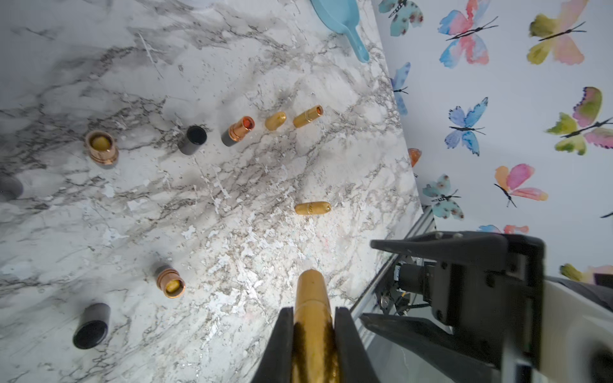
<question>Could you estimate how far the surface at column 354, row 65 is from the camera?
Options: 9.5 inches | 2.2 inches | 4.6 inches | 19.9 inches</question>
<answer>19.9 inches</answer>
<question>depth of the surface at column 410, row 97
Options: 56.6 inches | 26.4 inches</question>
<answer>26.4 inches</answer>
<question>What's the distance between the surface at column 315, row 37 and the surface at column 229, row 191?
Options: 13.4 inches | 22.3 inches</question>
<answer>13.4 inches</answer>
